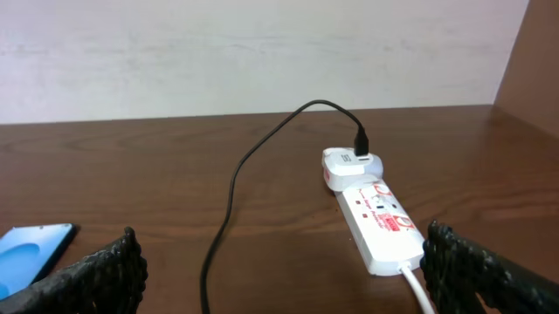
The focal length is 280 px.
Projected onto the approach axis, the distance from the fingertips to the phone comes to 16cm.
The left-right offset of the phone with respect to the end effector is 26cm to the left.
